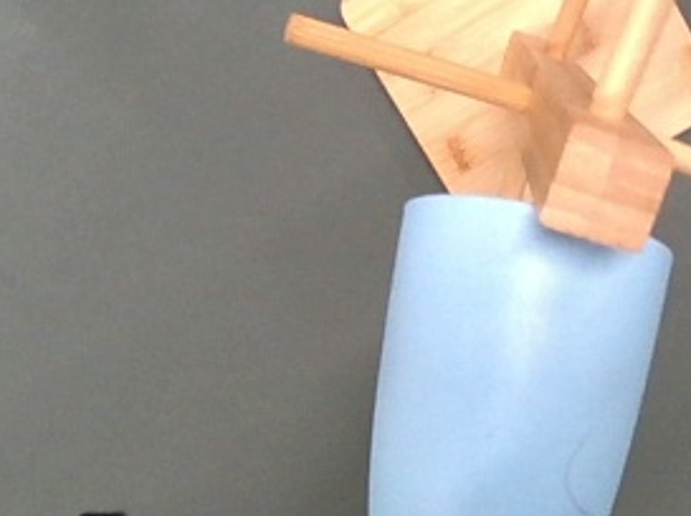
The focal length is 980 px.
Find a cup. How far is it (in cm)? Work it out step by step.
Location: (522, 325)
Edge pixels: (378, 394), (629, 444)
Size in the image = sqrt((629 - 378)^2 + (444 - 394)^2) = 256 px
Physical size ≈ 6.7 cm
Depth = focal length * physical size / size in the image = 980 * 6.7 / 256 = 25.6 cm
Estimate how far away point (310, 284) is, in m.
0.580
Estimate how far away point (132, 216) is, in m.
0.570
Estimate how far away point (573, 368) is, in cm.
23.7
